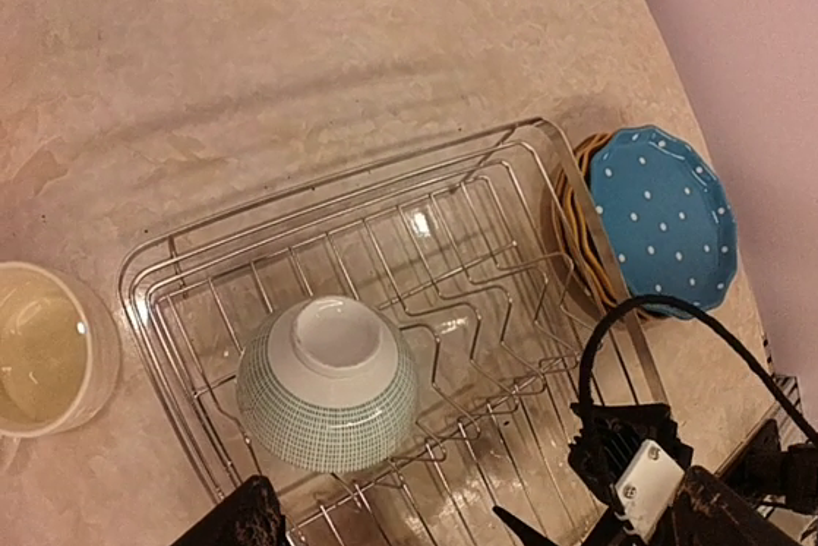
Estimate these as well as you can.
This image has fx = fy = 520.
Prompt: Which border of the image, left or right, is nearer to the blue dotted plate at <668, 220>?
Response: Right.

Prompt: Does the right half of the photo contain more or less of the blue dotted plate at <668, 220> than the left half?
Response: More.

